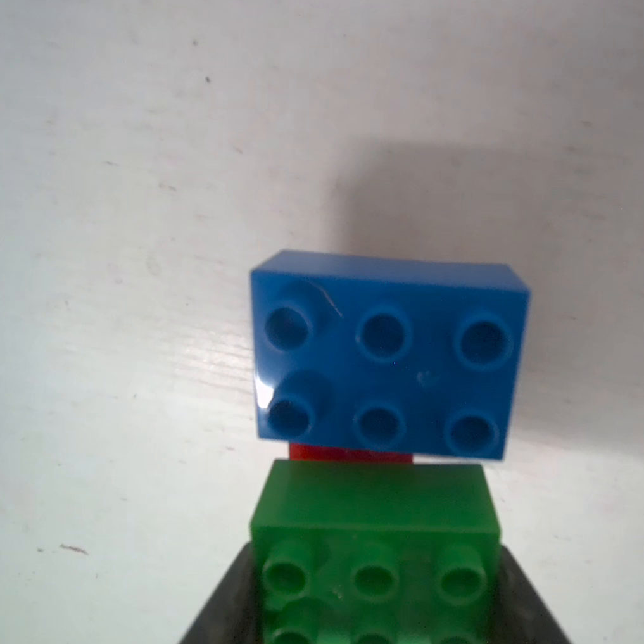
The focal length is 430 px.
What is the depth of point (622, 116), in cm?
9.4
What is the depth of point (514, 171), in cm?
9.9
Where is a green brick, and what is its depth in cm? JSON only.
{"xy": [372, 518], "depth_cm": 7.6}
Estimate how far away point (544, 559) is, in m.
0.14
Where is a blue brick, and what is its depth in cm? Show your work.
Pixel: (387, 356)
Edge pixels: (254, 346), (518, 363)
Span in the image = sqrt((518 - 254)^2 + (363 - 346)^2) = 265 px
Real span: about 4.5 cm
Distance from the camera = focal length * real span / span in the image = 430 * 4.5 / 265 = 7.3 cm
